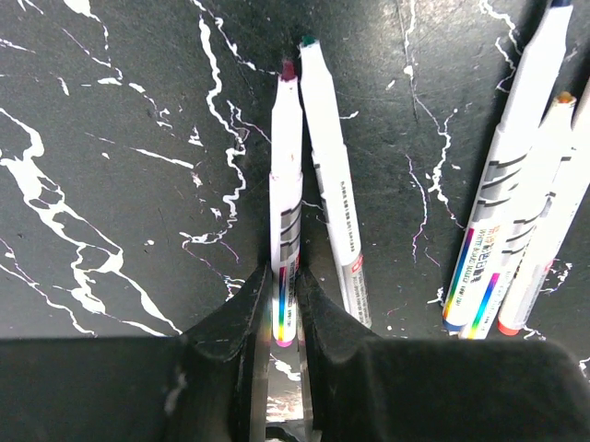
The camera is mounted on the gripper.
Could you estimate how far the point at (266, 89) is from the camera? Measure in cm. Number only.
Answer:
9.5
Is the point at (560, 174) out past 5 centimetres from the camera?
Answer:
yes
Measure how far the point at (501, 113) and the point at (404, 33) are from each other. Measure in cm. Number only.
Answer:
3.7
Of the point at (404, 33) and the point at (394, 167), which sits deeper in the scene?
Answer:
point at (394, 167)
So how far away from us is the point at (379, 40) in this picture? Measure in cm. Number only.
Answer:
8.5
